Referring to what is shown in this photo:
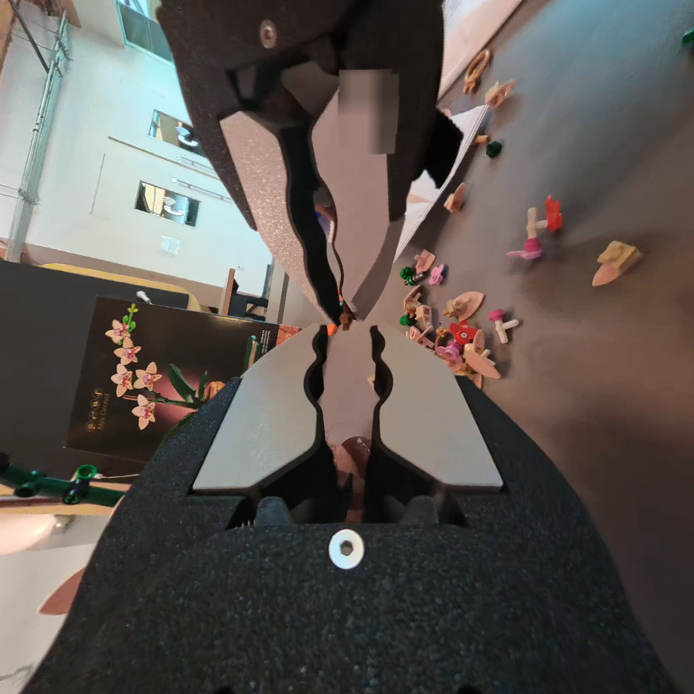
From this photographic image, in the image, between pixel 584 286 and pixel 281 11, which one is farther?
pixel 584 286

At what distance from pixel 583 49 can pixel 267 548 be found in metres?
0.225

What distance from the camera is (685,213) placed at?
0.094 meters

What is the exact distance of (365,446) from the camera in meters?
0.197

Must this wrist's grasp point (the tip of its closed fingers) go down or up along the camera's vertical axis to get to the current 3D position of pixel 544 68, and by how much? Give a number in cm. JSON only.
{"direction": "up", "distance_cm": 13.3}

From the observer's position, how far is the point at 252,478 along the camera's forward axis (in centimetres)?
6.5

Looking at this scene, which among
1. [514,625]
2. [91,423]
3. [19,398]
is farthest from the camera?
[19,398]

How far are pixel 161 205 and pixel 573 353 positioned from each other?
5.382m

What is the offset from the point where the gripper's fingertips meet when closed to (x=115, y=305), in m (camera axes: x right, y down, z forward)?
(-0.285, -0.042, 0.213)

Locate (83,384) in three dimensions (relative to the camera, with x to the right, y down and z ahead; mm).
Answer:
(-319, 46, 352)

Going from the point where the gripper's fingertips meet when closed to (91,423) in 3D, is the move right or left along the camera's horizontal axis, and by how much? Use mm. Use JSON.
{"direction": "left", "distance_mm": 307}

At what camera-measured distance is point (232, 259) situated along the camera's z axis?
4.673 meters

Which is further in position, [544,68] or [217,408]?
[544,68]

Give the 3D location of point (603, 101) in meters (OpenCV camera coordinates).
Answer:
(0.107, -0.103, 0.122)

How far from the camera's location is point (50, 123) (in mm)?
3577

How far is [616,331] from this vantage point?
4.14 inches

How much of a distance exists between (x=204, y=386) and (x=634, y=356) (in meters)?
0.365

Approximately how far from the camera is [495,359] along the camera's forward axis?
0.481 feet

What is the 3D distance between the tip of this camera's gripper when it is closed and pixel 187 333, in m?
0.281

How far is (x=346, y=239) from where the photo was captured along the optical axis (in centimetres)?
11.3

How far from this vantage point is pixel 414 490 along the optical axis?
0.220ft

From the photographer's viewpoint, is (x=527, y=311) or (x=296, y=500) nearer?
(x=296, y=500)

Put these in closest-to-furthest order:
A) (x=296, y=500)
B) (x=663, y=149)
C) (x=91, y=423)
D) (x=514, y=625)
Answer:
(x=514, y=625)
(x=296, y=500)
(x=663, y=149)
(x=91, y=423)

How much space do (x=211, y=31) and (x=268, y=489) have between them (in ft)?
0.433

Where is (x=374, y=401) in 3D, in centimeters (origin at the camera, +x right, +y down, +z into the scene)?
(2.3, 4.4, 23.7)

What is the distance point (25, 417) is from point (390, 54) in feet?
1.868

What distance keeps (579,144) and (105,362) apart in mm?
466
